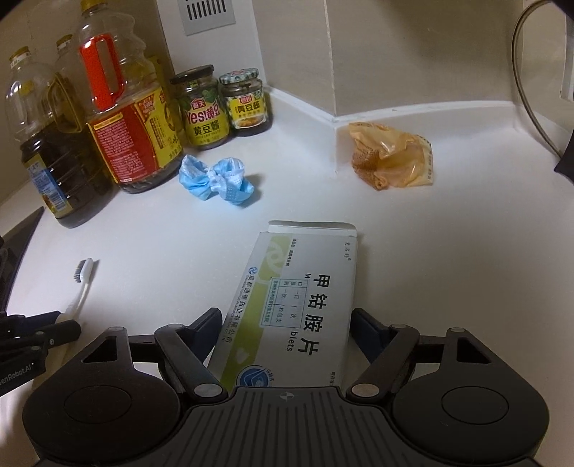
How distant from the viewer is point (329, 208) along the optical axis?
0.804 feet

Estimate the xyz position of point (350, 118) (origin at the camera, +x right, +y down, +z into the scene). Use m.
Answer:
(0.068, -0.136, 0.252)

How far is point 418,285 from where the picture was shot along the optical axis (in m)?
0.176

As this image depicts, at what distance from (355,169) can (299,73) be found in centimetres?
14.5

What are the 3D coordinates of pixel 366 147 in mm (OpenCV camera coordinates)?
(76, -95, 232)

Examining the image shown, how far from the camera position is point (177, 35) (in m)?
0.291

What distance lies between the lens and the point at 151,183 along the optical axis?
0.319m

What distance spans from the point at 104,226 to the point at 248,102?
0.265m

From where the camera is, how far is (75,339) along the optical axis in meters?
0.172

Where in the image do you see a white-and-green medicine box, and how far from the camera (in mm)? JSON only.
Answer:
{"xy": [297, 287], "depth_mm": 143}

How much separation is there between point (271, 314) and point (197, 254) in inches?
4.83

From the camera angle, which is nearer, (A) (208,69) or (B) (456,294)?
(B) (456,294)

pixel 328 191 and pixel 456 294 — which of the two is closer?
pixel 456 294

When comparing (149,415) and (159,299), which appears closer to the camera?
(149,415)

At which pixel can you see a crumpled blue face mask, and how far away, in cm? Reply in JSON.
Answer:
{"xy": [215, 180], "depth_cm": 25.6}

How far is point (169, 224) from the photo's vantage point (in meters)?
0.266

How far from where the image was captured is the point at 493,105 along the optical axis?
0.304m

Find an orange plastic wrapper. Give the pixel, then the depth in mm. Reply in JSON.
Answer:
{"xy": [391, 159], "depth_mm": 230}

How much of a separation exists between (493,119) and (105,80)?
577 mm

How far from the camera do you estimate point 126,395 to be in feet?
0.161
